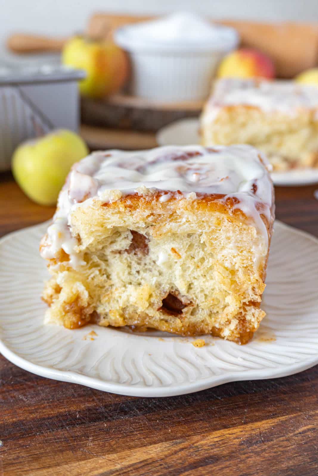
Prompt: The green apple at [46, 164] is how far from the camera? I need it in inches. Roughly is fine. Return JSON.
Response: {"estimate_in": 21}

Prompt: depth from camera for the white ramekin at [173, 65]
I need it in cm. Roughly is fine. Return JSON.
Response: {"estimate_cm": 68}

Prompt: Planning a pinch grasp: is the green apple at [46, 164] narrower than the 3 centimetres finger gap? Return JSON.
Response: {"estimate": false}

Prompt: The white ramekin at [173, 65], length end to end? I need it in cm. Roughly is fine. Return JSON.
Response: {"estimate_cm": 10}

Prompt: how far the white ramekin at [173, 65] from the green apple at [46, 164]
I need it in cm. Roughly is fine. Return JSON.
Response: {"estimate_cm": 20}

